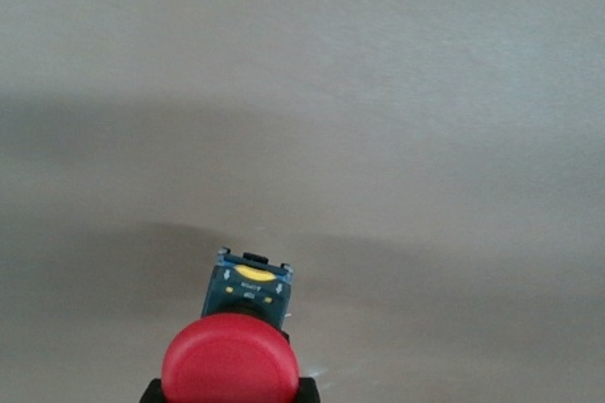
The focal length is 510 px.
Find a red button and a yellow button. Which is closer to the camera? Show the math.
Red button: pixel (230, 368), depth ≈ 14.2 cm
Yellow button: pixel (253, 274), depth ≈ 17.9 cm
Depths: 14.2 < 17.9
Closer to the camera: red button
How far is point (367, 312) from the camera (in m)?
0.28
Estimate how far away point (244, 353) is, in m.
0.14
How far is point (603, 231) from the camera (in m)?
0.27
